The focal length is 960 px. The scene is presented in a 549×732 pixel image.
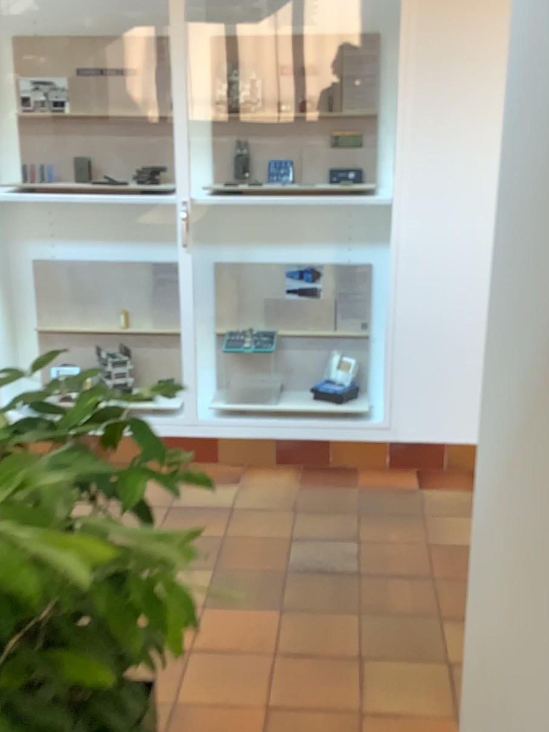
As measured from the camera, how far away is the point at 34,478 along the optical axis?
3.48ft

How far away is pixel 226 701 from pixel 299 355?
2107 mm

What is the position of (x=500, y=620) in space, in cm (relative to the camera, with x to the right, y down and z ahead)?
(24, 27, 99)

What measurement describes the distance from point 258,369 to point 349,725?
2.21 m

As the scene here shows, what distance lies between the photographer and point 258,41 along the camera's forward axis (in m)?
4.08

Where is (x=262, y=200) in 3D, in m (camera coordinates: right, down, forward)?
(-0.05, -0.69, 4.03)

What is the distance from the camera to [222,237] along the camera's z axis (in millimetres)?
4313

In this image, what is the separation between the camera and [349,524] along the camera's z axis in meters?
3.61

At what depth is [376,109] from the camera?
401 cm

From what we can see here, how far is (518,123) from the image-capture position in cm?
96

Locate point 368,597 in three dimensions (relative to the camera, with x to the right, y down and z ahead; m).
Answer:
(0.30, 0.74, 3.06)

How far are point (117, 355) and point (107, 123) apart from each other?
104cm

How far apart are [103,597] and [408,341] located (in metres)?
3.04

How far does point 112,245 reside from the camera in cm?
438

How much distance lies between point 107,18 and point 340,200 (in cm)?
125

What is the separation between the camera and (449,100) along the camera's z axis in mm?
3739

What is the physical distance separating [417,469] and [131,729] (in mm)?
2955

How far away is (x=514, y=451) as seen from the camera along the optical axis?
36.2 inches
